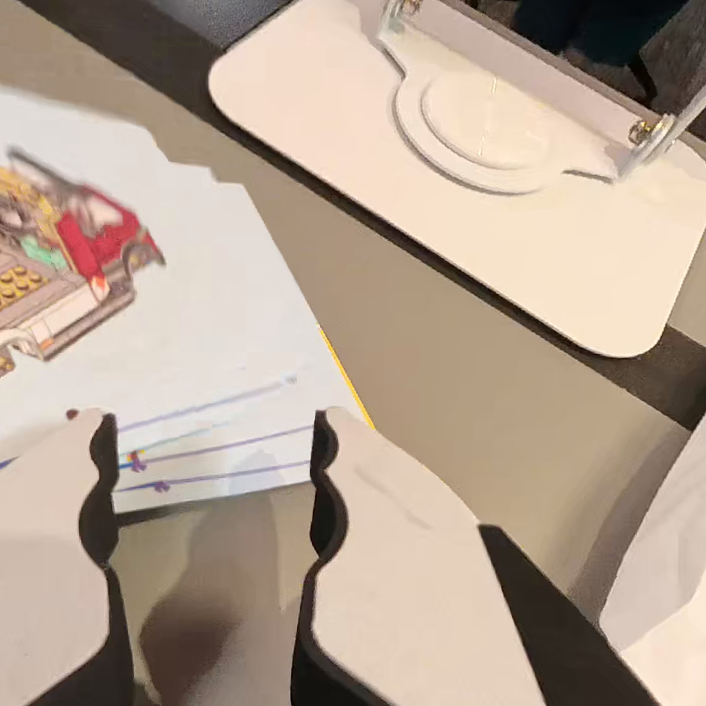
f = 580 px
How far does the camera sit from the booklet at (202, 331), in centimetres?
approximately 18.6 cm
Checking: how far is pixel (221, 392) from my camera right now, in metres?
approximately 0.176 m
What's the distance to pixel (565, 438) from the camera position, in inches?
approximately 9.4 in
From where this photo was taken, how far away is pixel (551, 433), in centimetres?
approximately 23.7 cm
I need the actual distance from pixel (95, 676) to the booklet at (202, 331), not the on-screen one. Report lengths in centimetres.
approximately 13.6 cm
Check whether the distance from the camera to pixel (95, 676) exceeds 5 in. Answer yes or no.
no
